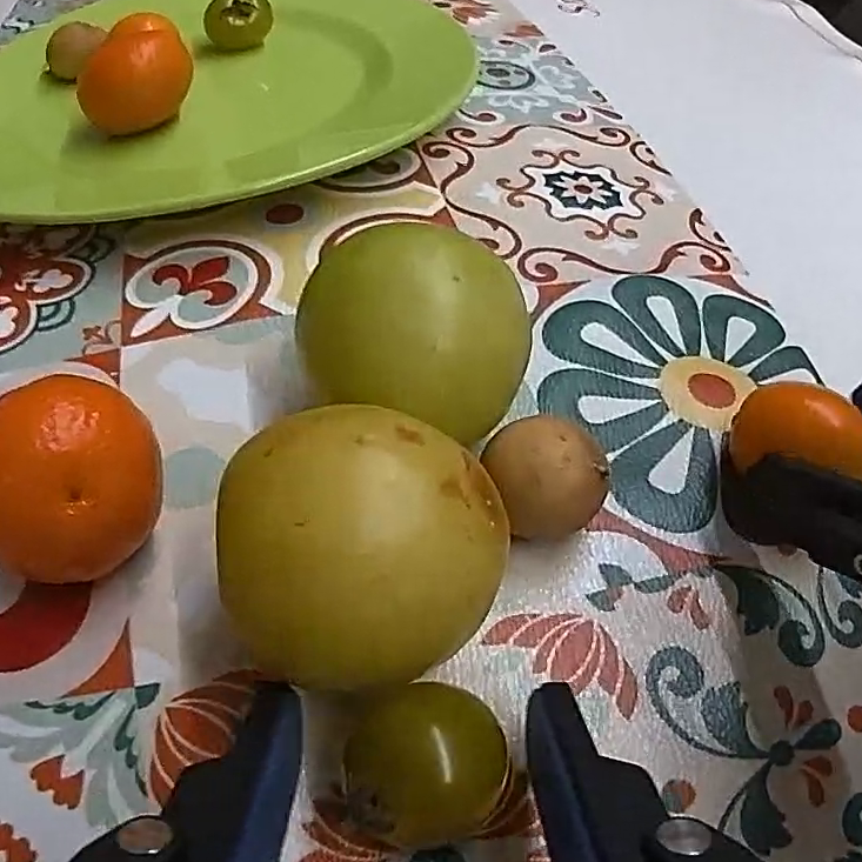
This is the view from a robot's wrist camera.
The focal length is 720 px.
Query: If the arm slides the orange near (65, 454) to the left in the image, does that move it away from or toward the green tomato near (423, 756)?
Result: away from
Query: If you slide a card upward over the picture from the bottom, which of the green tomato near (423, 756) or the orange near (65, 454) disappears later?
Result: the orange
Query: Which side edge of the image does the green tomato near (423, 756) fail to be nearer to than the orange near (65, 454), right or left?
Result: left
